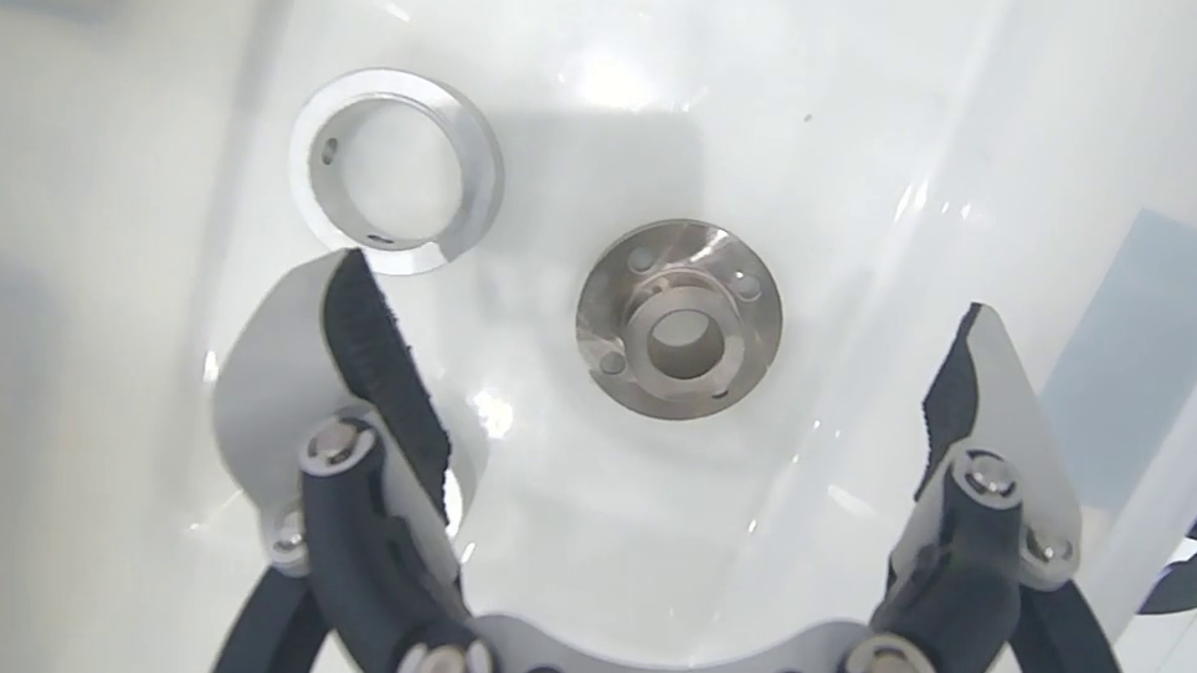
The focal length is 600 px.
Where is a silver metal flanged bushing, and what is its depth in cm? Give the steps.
Pixel: (678, 309)
Edge pixels: (576, 319), (781, 319)
Size in the image = 781 − 576 = 205 px
Physical size ≈ 5.5 cm
Depth = focal length × physical size ÷ size in the image = 600 × 5.5 ÷ 205 = 16.1 cm
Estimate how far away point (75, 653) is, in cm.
18.4
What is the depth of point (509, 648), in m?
0.06
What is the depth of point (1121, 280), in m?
0.18
